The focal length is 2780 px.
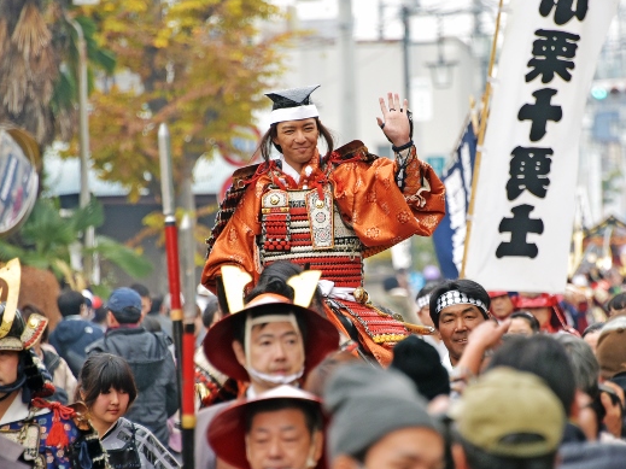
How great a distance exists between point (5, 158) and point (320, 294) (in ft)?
22.9

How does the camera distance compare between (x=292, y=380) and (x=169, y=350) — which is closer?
(x=292, y=380)

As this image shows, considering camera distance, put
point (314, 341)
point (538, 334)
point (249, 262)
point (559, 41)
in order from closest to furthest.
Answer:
point (538, 334), point (314, 341), point (249, 262), point (559, 41)

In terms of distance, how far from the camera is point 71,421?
38.6ft

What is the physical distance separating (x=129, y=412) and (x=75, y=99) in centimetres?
2254

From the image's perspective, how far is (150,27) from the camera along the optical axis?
45808 mm

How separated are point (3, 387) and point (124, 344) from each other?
712 cm

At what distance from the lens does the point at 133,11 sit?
149 feet

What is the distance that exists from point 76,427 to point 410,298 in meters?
38.2

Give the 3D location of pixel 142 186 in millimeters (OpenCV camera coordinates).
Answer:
(-2943, -835, 48120)

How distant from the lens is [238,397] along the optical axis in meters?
10.7

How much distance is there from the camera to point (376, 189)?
14.1 meters

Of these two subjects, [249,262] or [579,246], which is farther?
[579,246]

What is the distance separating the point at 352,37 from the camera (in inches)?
1638

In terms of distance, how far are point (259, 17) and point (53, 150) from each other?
13.9 ft

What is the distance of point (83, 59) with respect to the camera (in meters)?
40.5

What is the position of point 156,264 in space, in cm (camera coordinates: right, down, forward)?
(-319, 61, 5652)

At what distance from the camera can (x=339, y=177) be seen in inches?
567

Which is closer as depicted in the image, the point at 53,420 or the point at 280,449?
the point at 280,449

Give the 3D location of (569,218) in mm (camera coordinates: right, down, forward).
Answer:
(1676, -102, 18144)

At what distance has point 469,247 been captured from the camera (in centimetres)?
1811

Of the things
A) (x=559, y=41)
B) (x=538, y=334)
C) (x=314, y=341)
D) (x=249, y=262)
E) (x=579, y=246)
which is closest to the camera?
(x=538, y=334)

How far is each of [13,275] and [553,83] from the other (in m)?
6.77
